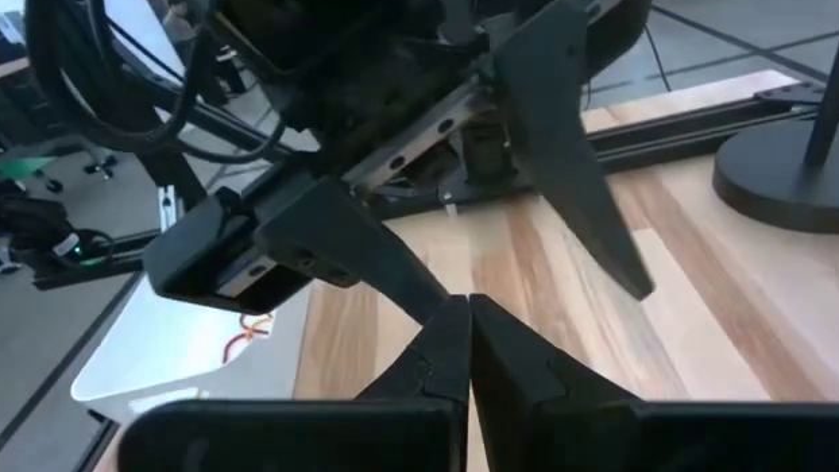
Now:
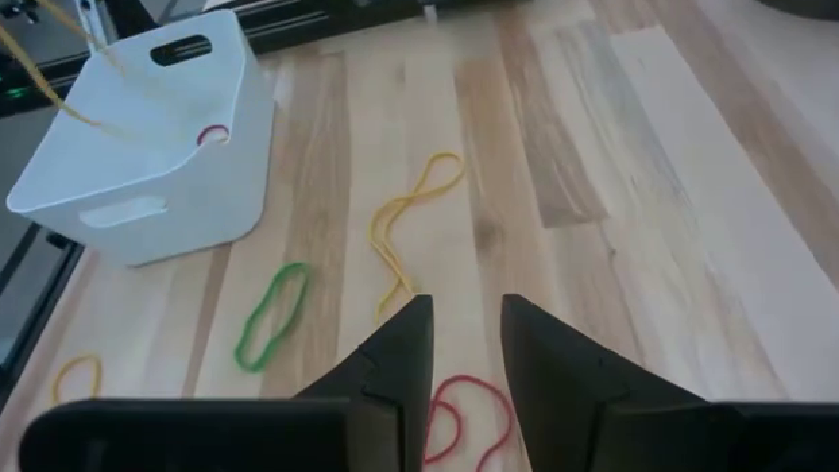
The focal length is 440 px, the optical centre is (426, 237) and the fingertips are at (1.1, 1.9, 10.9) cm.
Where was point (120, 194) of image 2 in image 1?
[167, 387]
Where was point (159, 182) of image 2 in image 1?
[205, 377]
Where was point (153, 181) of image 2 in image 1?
[200, 376]
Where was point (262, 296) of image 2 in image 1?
out of view
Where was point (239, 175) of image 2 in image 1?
[274, 367]
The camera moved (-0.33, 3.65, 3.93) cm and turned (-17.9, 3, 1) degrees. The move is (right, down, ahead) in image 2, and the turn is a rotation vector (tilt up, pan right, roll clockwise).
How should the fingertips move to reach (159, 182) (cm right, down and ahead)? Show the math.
Same point in image 1: (205, 377)
Lens distortion: small
Without the rotation = (205, 377) rotated by (17.9, -3, -1) degrees = (188, 241)
Disparity in y = 241 - 182 = 59 px
Pixels from centre = 241 - 237 = 4 px
Depth = (focal length * move down - pixels from centre * move ahead) / disparity = (440 * 3.65 - 4 * 3.93) / 59 = (1606 - 15.72) / 59 = 1590.28 / 59 = 27.0 cm
Right of the camera ≈ -16.6 cm
Down from the camera ≈ -3.4 cm
Offset = (right, down, depth) - fingertips = (-16.6, -3.4, 27.0) - (1.1, 1.9, 10.9) = (-17.7, -5.3, 16.1) cm
If I closed now, would that point be between the fingertips? no
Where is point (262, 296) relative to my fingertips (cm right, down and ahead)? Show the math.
Same point in image 1: out of view, so can't triangulate
Depth ≈ 29.2 cm
Right of the camera = (x - centre x) * depth / focal length = (262 - 426) * 29.2 / 440 = -10.9 cm
Down from the camera = (y - centre y) * depth / focal length = (296 - 237) * 29.2 / 440 = 3.9 cm
Offset = (right, down, depth) - fingertips = (-10.9, 3.9, 29.2) - (1.1, 1.9, 10.9) = (-12.0, 2.0, 18.3) cm
If I closed now, would that point be between the fingertips? no
